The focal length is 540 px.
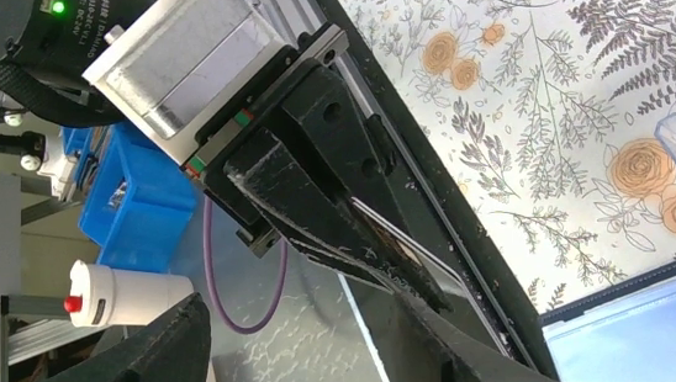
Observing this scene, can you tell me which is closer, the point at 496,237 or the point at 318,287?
the point at 496,237

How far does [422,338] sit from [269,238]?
162 millimetres

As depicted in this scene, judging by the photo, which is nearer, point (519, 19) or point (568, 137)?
point (568, 137)

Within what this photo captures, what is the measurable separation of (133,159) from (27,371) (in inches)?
93.63

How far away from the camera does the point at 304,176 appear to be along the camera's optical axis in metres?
0.20

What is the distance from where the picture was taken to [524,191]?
422mm

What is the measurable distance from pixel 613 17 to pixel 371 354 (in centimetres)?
33.7

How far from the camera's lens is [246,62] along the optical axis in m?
0.14

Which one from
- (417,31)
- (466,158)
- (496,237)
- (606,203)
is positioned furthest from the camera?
(417,31)

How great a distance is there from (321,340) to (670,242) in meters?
0.34

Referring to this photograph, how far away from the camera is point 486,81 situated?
1.538 feet

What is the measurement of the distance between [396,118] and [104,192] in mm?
553

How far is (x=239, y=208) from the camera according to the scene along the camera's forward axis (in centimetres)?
21.4

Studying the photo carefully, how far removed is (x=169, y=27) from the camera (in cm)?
13.5

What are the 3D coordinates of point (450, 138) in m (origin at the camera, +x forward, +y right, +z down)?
(0.485, 0.099, -0.045)

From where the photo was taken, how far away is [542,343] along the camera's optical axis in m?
0.39

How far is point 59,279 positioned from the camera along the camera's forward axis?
238.6cm

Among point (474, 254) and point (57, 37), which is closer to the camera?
point (57, 37)

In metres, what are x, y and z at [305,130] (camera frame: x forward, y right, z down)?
(0.191, -0.012, -0.021)

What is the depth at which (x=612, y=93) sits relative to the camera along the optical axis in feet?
1.27

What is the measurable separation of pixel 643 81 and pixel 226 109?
0.31 meters

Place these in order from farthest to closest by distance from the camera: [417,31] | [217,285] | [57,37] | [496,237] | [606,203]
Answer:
[217,285] → [417,31] → [496,237] → [606,203] → [57,37]

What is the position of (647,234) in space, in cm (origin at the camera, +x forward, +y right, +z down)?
(35.3, 19.8, 2.9)
